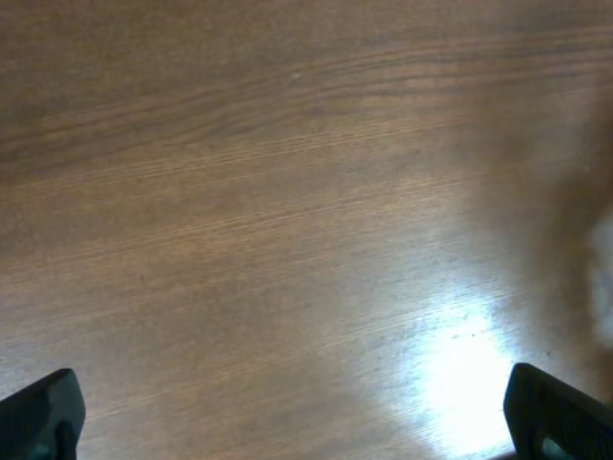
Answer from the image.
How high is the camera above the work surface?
0.305 meters
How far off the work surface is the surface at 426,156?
0.000 meters
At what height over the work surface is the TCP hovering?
0.216 meters
